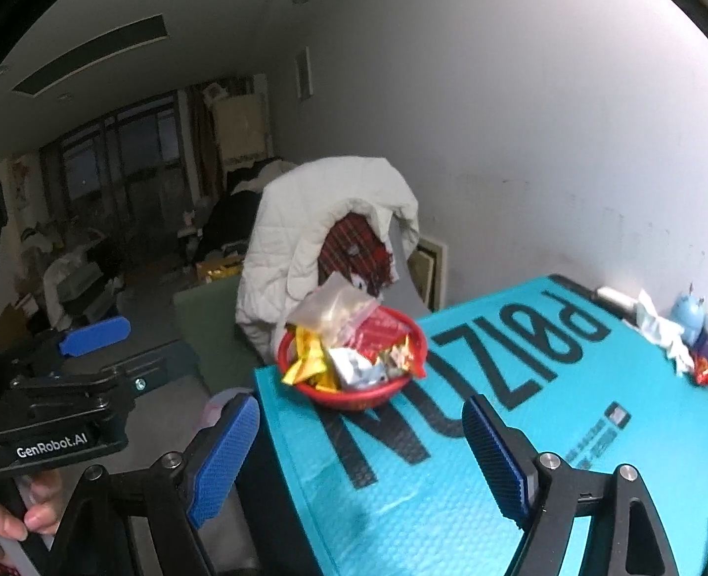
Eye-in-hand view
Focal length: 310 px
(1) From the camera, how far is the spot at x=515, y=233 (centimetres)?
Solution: Close to 75.2 centimetres.
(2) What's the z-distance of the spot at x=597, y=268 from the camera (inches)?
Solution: Its depth is about 21.2 inches.
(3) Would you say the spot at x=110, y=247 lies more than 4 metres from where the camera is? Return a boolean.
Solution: false
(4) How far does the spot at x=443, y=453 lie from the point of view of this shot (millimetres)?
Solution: Its depth is about 272 millimetres.
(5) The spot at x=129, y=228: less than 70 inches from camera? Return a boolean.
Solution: false
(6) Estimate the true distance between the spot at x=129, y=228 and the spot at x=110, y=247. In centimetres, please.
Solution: About 66.2 centimetres.
